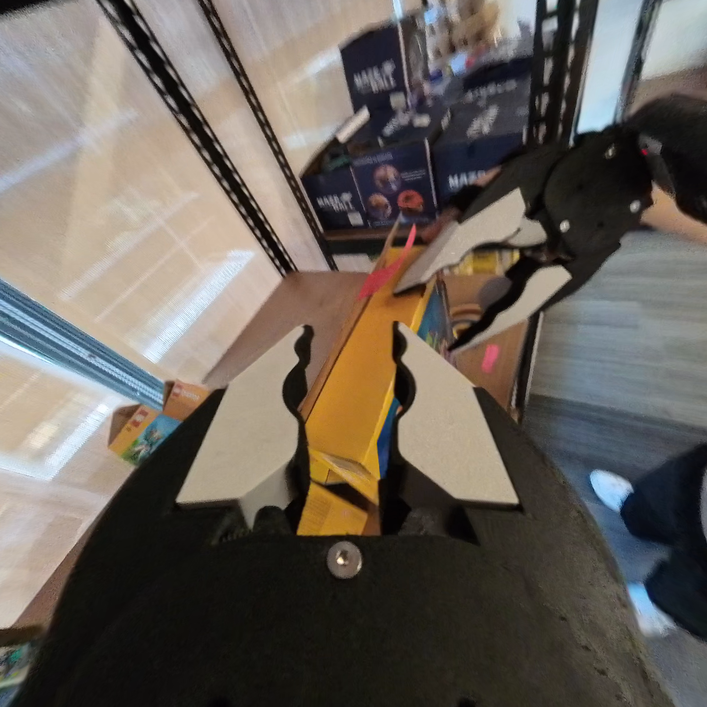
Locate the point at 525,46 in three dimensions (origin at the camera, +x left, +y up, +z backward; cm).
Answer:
(-41.3, 73.6, -71.2)

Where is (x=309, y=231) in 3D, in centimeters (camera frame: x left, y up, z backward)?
(12.9, 36.1, -87.6)

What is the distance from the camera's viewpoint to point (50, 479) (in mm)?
483

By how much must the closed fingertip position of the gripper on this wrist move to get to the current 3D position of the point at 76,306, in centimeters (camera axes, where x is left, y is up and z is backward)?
(44.5, 6.1, -32.4)

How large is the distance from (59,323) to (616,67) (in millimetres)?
3026

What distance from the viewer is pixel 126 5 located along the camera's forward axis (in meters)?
0.458

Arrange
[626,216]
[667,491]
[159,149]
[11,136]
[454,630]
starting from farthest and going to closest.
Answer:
1. [667,491]
2. [159,149]
3. [11,136]
4. [626,216]
5. [454,630]

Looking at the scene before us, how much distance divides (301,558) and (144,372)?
0.660 m

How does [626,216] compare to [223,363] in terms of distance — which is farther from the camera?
[223,363]

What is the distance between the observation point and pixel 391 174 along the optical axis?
0.677 m

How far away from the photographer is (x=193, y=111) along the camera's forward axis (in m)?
0.558

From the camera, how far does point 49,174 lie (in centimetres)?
42.9

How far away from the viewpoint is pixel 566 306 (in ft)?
5.920

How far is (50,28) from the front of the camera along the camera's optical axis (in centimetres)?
40.8

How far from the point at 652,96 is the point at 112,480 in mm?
2955

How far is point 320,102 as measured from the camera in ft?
2.735

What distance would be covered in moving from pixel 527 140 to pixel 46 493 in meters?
0.884

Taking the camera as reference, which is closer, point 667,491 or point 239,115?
point 239,115

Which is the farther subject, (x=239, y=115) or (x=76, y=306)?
(x=239, y=115)

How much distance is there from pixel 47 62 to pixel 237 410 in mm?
657

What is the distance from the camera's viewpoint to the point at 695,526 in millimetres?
615

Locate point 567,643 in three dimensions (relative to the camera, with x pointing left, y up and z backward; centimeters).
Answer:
(-3.0, -4.0, -4.1)

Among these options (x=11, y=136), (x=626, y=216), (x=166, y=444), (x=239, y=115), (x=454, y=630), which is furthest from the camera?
(x=239, y=115)

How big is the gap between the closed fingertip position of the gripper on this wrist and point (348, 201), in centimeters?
73.7

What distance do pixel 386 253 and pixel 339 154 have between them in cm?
61.7

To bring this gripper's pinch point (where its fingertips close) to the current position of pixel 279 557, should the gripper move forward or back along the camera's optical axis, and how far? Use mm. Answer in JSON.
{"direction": "back", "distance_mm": 102}

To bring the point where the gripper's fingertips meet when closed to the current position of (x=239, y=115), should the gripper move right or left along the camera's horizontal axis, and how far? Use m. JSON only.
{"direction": "left", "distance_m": 0.245}
